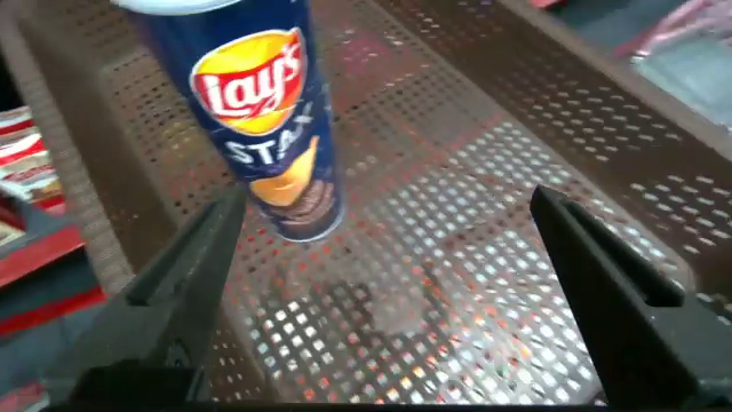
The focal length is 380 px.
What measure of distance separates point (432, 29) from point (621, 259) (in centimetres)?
33.3

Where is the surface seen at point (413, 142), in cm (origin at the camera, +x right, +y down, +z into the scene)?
(4.2, -5.3, 31.8)

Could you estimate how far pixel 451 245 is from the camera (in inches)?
10.89

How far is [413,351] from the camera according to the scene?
25.0cm

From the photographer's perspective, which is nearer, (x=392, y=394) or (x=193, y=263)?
(x=193, y=263)

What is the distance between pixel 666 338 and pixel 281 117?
146 millimetres

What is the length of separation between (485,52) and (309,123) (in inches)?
8.40

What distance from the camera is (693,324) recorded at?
0.069 metres

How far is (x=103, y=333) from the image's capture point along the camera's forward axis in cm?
6.6

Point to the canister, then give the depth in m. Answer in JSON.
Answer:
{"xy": [269, 127], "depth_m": 0.164}

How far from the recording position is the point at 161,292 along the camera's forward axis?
76mm

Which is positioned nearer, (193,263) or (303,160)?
(193,263)

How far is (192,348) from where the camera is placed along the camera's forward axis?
0.079m

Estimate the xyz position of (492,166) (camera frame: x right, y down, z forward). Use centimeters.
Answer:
(10.4, -3.1, 30.3)

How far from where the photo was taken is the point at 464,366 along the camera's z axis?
9.58 inches

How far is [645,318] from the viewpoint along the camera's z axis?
0.229ft

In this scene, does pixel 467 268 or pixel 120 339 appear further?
pixel 467 268
